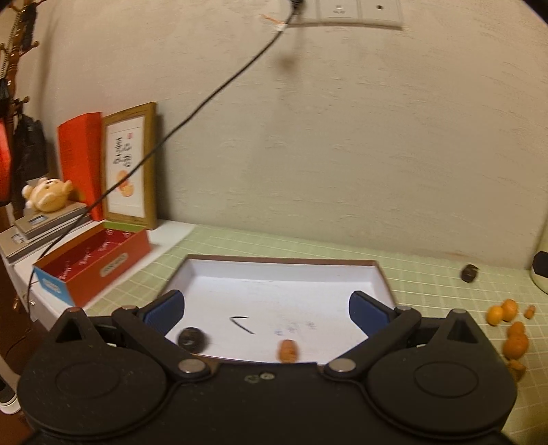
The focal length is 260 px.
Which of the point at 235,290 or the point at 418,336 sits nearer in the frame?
the point at 418,336

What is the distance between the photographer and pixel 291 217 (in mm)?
593

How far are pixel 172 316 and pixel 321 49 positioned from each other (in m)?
0.538

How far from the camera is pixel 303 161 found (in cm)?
53.1

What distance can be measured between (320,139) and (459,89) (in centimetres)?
33.3

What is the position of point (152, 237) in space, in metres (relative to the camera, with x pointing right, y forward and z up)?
(-0.300, 0.606, -0.011)

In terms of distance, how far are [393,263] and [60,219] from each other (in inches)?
36.38

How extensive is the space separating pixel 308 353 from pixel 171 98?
0.653 metres

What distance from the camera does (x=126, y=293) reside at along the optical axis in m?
0.394

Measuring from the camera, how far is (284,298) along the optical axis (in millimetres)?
392

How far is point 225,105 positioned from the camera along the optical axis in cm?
53.6

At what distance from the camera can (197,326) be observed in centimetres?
33.4

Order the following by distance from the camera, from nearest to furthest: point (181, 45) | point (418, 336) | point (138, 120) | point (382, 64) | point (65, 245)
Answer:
1. point (418, 336)
2. point (382, 64)
3. point (65, 245)
4. point (181, 45)
5. point (138, 120)

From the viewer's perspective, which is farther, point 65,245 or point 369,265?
point 65,245

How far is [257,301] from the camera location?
0.384 meters

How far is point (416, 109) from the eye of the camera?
40.5 cm

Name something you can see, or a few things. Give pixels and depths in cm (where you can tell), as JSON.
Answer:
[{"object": "red open box", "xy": [92, 263]}, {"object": "shallow white box", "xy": [274, 273], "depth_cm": 42.8}, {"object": "black cable", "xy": [205, 102]}, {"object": "dark round fruit", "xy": [191, 338], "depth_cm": 28.9}, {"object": "small orange fruit", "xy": [287, 350], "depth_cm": 27.1}]

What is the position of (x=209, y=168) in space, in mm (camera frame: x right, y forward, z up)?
(-151, 614, 161)
